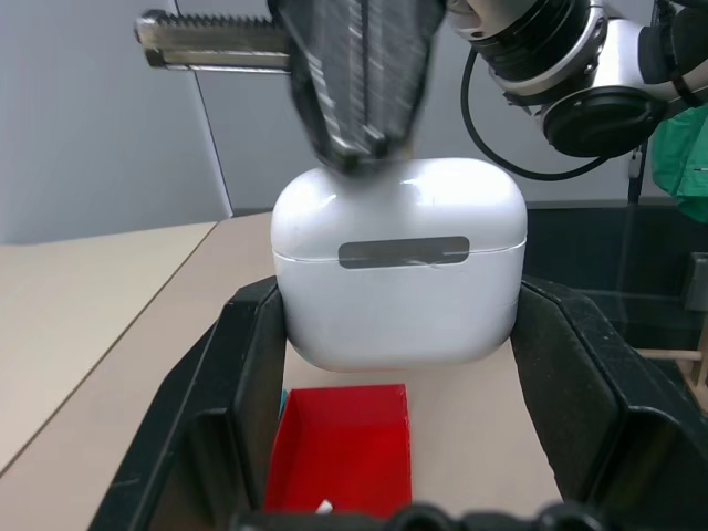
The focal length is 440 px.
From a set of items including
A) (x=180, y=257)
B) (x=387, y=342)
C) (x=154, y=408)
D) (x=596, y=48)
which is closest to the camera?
(x=154, y=408)

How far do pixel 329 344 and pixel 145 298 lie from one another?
48.7cm

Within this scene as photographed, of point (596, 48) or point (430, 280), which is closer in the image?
point (430, 280)

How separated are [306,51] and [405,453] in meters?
0.233

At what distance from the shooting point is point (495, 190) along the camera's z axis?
0.264 feet

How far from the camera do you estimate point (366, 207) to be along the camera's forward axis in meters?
0.080

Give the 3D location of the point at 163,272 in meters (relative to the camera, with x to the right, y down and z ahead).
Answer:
(-0.252, 0.005, 0.571)

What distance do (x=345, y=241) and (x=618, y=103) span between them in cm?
25.4

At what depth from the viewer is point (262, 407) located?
73 mm

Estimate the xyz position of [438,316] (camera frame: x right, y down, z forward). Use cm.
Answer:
(1.7, 0.9, 8.6)

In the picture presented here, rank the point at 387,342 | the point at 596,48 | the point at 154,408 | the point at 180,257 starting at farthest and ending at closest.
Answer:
the point at 180,257 > the point at 596,48 > the point at 387,342 > the point at 154,408

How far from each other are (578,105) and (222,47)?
23.2 cm

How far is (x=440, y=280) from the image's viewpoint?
0.083 m

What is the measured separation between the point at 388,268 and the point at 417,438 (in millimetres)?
206

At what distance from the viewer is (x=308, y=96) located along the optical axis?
0.068 meters

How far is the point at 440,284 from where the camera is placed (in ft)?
0.273

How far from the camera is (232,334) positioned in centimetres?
7.3

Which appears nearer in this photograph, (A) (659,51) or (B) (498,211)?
(B) (498,211)

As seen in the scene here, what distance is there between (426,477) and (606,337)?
0.197m

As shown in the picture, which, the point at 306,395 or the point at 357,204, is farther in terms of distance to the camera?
the point at 306,395

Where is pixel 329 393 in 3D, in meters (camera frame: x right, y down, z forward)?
(-0.016, 0.077, 0.269)

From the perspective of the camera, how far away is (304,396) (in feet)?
0.890

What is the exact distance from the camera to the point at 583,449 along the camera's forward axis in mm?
65
